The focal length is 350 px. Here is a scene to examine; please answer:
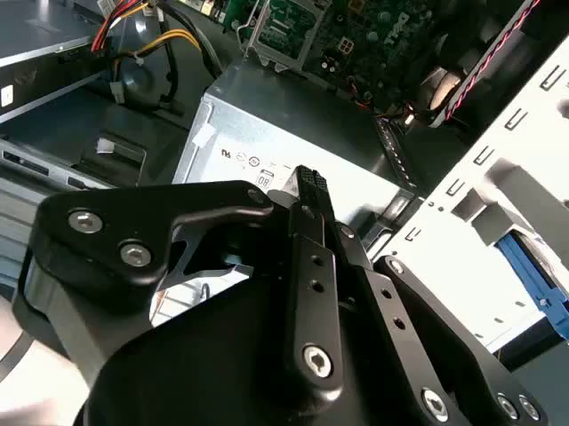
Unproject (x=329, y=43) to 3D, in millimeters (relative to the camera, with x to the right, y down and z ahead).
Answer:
(38, -141, 292)

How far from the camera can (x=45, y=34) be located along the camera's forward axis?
241 mm

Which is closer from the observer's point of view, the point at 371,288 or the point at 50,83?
the point at 371,288

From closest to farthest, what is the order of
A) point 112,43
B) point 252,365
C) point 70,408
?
point 252,365, point 112,43, point 70,408

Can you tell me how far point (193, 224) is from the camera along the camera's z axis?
91 millimetres

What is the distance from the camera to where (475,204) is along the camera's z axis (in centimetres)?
35.6

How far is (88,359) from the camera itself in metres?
0.064

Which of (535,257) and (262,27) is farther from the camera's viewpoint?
(535,257)

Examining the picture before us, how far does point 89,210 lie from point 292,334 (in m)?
0.050

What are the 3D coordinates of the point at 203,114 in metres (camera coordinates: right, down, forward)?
(-0.045, -0.054, 0.196)

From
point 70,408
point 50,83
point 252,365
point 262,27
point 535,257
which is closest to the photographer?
point 252,365

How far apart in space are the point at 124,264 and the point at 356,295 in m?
0.059

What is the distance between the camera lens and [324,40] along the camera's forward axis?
0.291 meters

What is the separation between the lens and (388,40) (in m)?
0.291

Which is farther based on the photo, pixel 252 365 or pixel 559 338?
pixel 559 338

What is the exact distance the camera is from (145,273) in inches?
2.65

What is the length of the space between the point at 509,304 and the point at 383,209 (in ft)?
1.272

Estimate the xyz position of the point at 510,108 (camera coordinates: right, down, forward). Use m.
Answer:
(0.111, -0.050, 0.170)

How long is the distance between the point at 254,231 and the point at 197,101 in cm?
26.8

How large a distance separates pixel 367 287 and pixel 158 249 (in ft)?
0.173

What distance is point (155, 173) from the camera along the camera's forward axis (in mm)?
270

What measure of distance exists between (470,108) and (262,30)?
182mm

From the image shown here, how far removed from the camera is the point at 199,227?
9.4 centimetres
